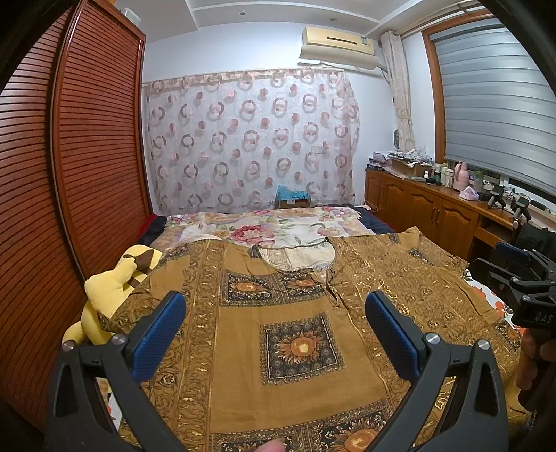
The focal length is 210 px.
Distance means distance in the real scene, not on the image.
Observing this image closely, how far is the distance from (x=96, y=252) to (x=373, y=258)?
3.245 feet

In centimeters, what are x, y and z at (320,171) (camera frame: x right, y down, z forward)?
(47.3, -62.8, 218.5)

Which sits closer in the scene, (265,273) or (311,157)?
(265,273)

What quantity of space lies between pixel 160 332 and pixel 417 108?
8.272 feet

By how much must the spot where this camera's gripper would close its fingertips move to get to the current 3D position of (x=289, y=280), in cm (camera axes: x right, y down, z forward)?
(2.5, 5.6, 25.3)

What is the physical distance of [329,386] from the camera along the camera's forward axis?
190mm

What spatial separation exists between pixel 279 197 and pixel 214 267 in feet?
6.051

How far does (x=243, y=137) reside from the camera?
197.9cm

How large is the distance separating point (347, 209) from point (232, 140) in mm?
1288

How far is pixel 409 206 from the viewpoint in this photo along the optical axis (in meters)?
1.591

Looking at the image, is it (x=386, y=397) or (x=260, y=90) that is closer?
(x=386, y=397)

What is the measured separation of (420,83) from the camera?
139.9 centimetres

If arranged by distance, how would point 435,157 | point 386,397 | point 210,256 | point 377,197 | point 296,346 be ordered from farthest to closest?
point 377,197 → point 435,157 → point 210,256 → point 296,346 → point 386,397

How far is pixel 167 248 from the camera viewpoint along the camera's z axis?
97.8cm

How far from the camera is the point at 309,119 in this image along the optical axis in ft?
6.484

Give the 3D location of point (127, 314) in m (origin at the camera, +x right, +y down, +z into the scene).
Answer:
(-0.230, 0.130, 0.253)

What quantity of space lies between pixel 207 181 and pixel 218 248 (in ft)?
6.042

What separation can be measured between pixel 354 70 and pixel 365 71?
0.150 meters

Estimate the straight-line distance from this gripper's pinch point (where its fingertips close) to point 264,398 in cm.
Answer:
15.8

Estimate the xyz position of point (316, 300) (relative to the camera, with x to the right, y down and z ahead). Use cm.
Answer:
(6.5, 11.2, 32.9)

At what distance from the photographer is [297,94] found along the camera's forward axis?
6.111ft

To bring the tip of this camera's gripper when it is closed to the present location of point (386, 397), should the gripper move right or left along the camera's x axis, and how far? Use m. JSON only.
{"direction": "right", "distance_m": 0.123}

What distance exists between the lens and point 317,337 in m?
0.261

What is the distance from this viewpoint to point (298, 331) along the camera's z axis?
276mm

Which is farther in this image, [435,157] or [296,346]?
[435,157]

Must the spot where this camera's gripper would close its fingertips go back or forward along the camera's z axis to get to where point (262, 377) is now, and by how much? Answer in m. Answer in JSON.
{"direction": "forward", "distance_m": 0.077}

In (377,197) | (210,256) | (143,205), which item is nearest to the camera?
(210,256)
